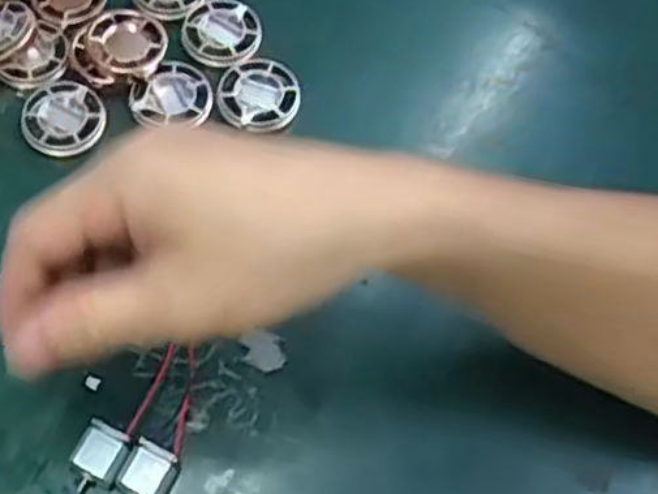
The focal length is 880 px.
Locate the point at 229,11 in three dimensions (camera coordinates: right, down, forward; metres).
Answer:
(-0.051, -0.121, 0.446)

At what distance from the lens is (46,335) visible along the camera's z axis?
26.8 centimetres

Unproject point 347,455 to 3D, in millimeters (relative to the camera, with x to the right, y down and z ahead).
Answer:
(6, 85, 364)

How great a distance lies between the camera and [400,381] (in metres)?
0.389

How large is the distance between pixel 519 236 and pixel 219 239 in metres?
0.097

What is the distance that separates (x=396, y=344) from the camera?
39.4cm

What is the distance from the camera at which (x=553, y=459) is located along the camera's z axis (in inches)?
15.05

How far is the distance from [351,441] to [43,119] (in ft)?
0.670

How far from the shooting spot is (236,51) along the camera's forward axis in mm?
436

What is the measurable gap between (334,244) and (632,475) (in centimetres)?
18.7

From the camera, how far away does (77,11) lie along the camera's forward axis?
1.422 feet

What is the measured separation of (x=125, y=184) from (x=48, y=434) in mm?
138

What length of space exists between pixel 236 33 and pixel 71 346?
223mm

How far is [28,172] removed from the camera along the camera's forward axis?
393 mm

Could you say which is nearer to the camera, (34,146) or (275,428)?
(275,428)

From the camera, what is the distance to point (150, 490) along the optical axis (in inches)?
12.94

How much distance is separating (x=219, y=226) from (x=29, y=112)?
191 mm

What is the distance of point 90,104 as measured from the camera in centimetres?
41.0

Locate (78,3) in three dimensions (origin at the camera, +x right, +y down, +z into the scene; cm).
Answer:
(-12.8, -12.6, 43.5)
